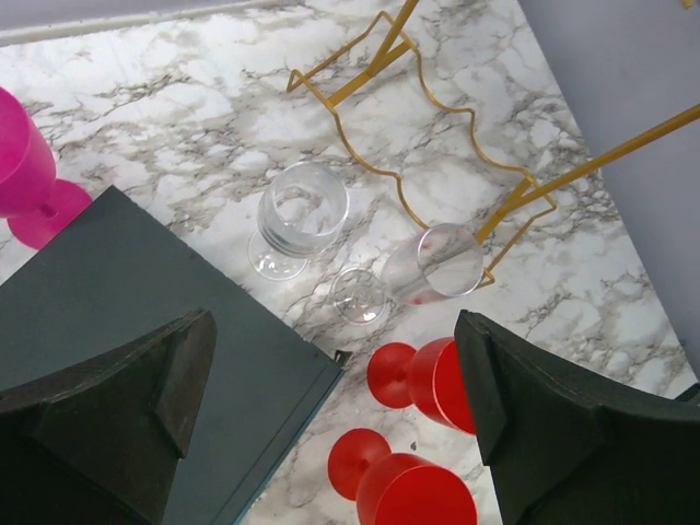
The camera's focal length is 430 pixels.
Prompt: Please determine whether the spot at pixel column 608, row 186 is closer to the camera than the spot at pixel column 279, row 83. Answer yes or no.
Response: no

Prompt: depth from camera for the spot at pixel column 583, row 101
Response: 66.3 centimeters

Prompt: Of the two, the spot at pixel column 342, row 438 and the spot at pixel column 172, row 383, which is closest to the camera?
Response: the spot at pixel column 172, row 383

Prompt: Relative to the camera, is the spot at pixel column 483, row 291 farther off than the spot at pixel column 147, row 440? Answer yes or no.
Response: yes

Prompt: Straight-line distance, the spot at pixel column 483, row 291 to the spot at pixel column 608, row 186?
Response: 30.5 centimeters

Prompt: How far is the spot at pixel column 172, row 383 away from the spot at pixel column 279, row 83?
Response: 48.2 centimeters

